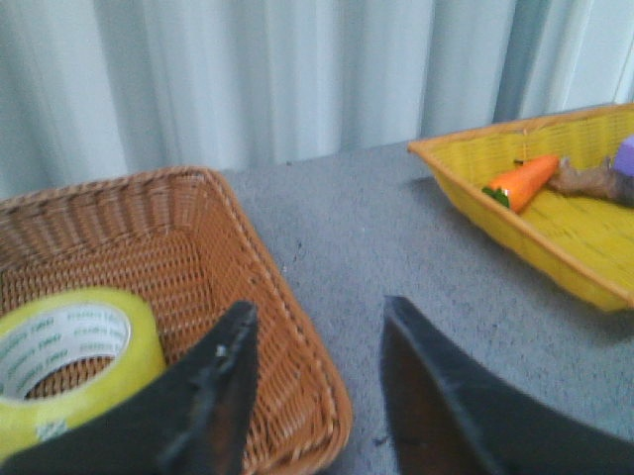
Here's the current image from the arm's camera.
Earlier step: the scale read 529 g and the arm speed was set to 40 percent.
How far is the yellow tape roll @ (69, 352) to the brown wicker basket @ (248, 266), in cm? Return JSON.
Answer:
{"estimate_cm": 13.3}
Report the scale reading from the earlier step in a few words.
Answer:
529 g
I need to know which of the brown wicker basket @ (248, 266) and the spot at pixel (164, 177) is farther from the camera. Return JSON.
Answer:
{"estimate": "spot at pixel (164, 177)"}
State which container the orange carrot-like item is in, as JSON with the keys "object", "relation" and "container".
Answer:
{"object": "orange carrot-like item", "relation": "in", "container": "yellow tray"}
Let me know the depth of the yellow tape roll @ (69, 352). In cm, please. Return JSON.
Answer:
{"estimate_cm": 33.8}
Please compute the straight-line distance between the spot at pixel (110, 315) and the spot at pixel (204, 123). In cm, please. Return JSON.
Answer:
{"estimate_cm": 33.6}
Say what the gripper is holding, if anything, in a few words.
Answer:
nothing visible
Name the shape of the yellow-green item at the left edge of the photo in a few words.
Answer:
round, like a ring
